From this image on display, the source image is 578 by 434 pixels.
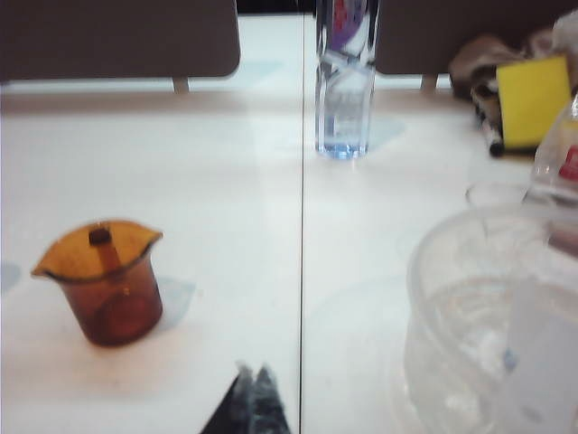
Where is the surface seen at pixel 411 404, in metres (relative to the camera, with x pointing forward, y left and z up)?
(0.220, -0.062, -0.101)

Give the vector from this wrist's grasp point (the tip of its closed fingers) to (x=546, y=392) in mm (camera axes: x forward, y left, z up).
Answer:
(41, -93, -22)

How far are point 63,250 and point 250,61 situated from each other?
66.1cm

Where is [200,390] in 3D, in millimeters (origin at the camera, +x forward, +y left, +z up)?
(230, 52, -97)

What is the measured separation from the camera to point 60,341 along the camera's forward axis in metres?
0.259

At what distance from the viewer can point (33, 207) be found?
1.282ft

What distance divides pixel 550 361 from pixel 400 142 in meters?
0.377

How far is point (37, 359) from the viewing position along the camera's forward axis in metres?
0.249

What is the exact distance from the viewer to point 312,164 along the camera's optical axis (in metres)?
0.456

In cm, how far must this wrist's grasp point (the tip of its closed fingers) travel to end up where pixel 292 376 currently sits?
15.0

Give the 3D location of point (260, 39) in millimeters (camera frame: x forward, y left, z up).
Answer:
(980, 80, 419)

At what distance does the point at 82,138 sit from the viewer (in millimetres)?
524

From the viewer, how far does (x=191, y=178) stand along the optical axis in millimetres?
433

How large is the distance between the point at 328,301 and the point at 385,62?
0.474m

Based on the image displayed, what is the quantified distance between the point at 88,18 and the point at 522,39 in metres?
0.628

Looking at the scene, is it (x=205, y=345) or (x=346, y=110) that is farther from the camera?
(x=346, y=110)

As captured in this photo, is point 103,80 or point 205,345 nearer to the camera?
point 205,345

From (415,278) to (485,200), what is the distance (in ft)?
0.477

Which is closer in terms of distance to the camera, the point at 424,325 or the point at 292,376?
the point at 292,376

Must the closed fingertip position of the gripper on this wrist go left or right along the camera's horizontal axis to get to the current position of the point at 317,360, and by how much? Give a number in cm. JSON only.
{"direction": "right", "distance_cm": 2.3}

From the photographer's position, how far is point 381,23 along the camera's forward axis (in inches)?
23.66

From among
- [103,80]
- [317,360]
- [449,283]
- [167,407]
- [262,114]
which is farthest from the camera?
[103,80]

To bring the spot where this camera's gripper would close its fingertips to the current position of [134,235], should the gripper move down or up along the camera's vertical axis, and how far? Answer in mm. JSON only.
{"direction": "up", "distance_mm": 25}

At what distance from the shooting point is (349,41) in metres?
0.390

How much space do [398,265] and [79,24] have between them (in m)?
0.582

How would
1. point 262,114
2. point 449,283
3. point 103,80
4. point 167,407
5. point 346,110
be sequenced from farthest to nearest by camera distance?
point 103,80, point 262,114, point 346,110, point 449,283, point 167,407

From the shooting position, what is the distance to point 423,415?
0.214 metres
